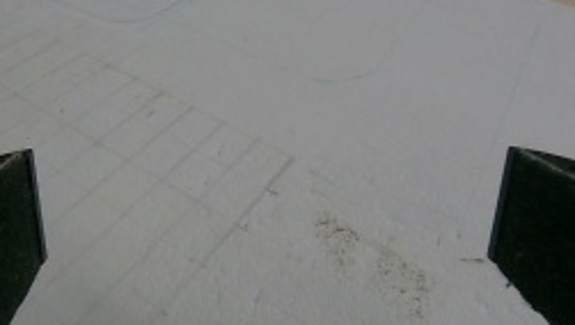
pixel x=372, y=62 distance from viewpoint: 0.30 meters
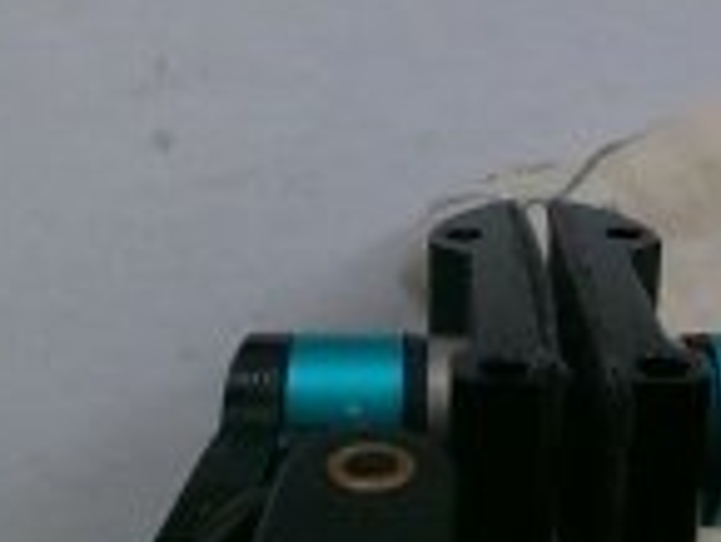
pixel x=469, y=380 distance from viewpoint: 0.08 meters
